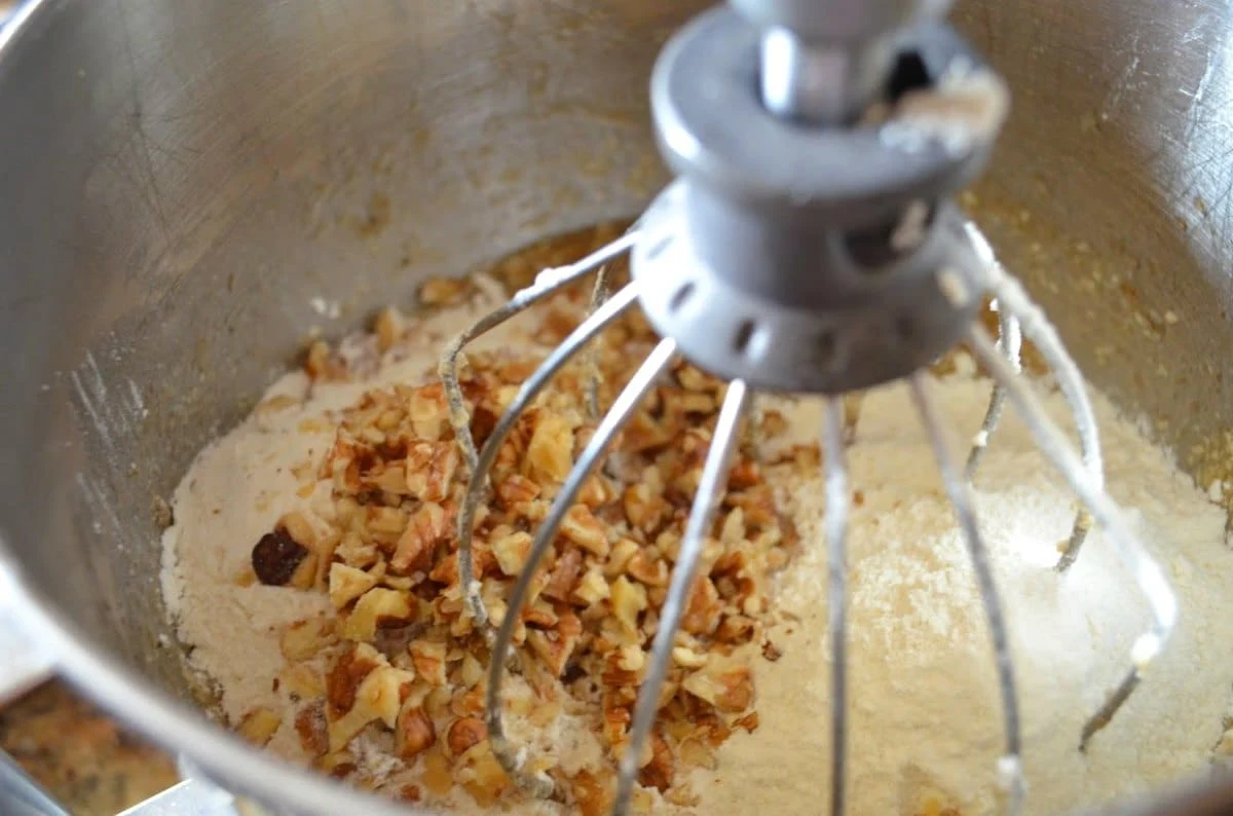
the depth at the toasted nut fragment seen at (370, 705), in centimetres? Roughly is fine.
around 35 centimetres
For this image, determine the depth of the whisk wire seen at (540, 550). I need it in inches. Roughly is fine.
around 12 inches
